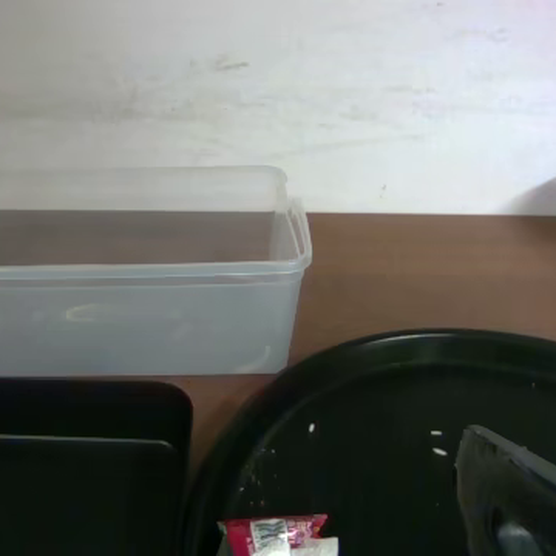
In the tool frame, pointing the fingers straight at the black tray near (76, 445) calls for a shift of 0.085 meters to the left and 0.153 meters down.
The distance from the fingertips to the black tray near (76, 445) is 0.236 meters.
